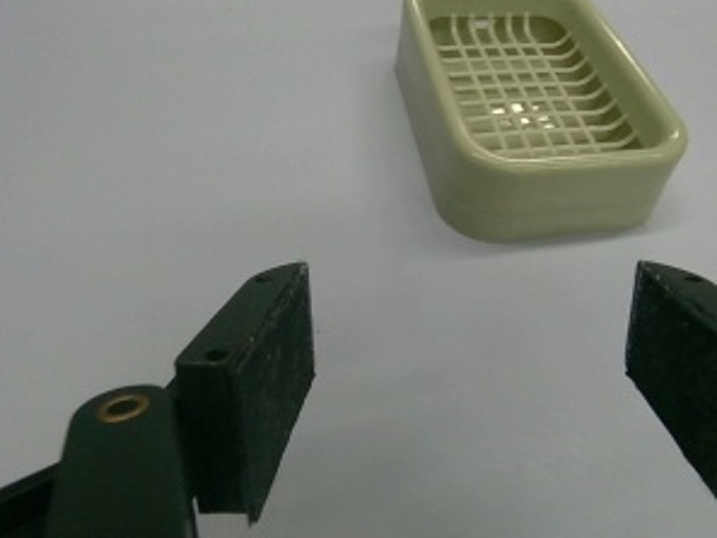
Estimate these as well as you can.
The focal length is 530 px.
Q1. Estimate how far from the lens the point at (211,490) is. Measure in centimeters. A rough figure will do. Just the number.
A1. 7

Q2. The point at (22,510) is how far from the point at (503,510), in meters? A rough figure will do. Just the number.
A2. 0.10

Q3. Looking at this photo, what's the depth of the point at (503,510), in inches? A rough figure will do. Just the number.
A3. 5

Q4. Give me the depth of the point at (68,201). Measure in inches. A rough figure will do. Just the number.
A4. 8

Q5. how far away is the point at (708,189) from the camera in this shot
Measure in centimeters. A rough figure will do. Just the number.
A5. 20

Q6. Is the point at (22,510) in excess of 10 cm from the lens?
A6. No.

